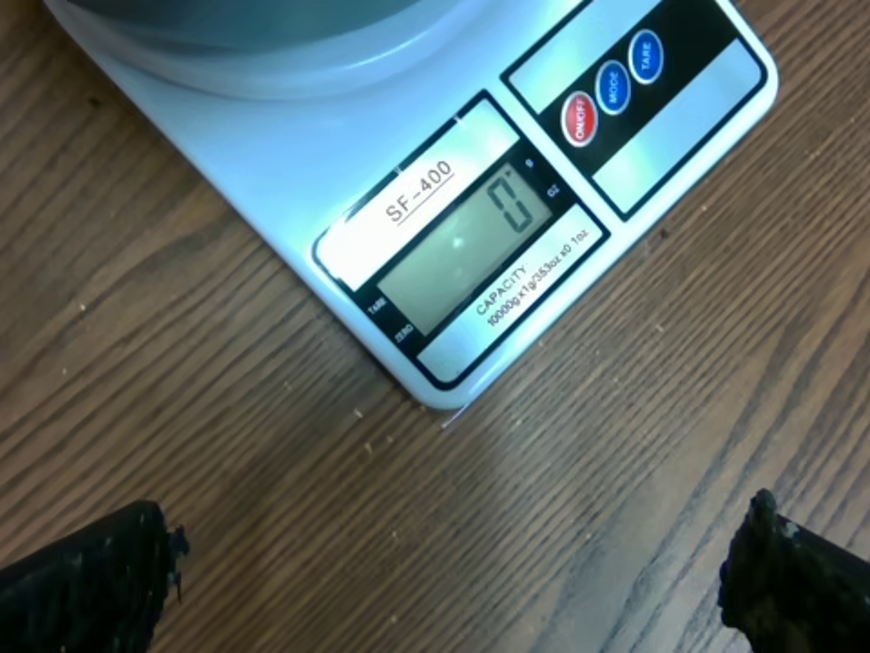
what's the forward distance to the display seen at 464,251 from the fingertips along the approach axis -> About 8.7 cm.
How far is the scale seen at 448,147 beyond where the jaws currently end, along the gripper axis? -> About 9.8 cm.
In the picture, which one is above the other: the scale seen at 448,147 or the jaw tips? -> The scale seen at 448,147.
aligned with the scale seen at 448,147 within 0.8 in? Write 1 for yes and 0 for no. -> 0
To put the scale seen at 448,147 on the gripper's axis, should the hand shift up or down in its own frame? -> Up.
